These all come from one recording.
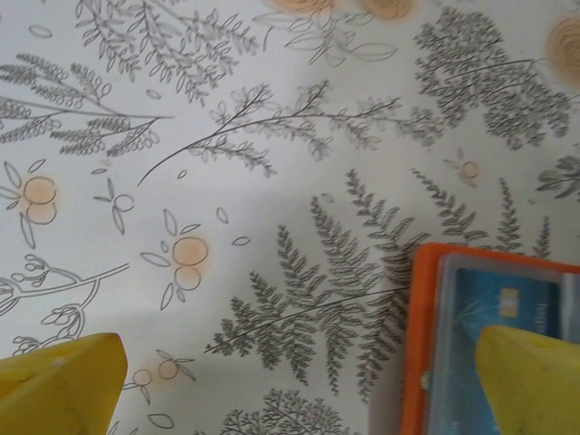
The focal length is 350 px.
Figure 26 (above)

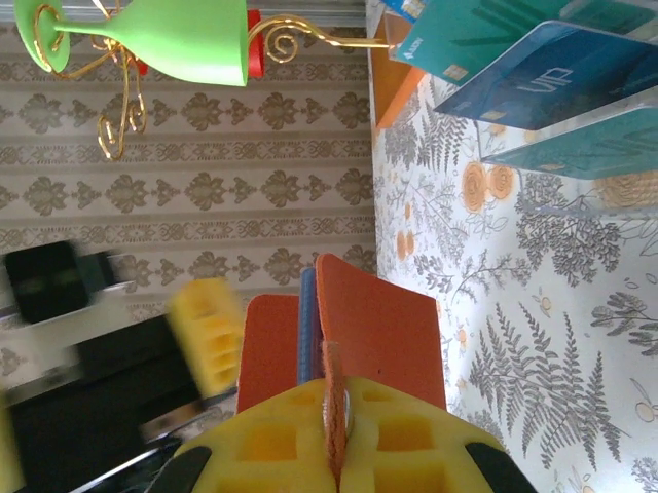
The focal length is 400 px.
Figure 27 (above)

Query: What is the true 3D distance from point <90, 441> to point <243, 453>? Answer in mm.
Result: 167 mm
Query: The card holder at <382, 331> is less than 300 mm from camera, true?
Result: yes
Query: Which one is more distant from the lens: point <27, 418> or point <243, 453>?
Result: point <27, 418>
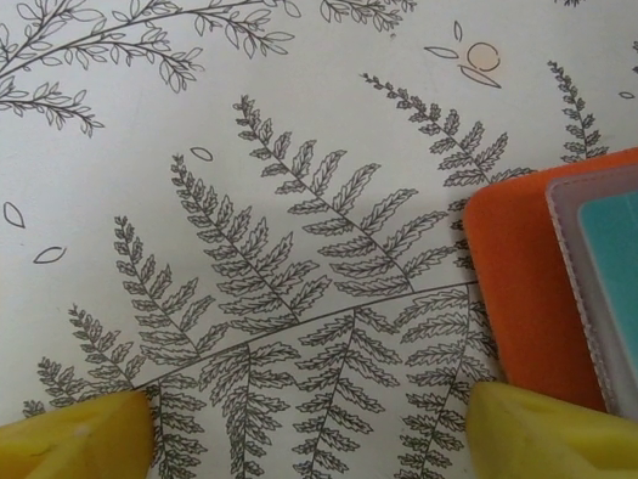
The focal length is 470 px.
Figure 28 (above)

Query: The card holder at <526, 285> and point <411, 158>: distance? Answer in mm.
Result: 36 mm
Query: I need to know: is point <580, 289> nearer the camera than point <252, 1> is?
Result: yes
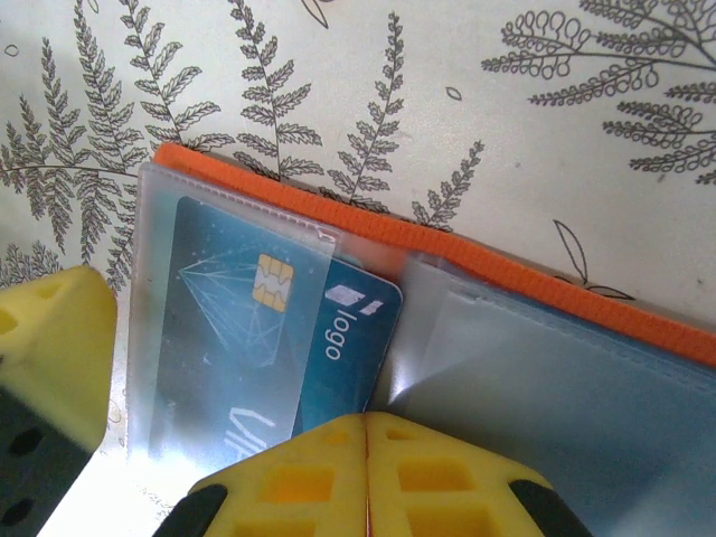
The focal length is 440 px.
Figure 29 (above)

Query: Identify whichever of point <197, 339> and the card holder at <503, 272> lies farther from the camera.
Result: point <197, 339>
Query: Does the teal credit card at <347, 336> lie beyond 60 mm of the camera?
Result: yes
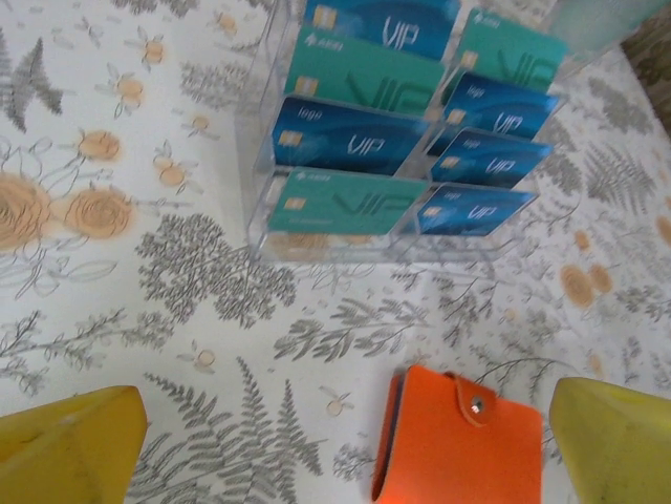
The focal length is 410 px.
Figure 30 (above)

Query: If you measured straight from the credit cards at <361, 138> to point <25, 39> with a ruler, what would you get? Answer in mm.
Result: 190 mm
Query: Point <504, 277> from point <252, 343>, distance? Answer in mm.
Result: 206 mm
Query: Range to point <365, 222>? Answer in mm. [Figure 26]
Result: 147 mm
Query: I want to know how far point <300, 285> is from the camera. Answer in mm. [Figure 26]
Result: 139 mm
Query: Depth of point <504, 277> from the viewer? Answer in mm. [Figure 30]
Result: 319 mm
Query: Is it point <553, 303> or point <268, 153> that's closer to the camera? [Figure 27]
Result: point <553, 303>
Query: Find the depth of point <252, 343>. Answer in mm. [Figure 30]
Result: 214 mm
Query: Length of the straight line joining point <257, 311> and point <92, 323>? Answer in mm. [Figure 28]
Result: 34 mm
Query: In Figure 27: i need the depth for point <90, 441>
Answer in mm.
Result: 185 mm
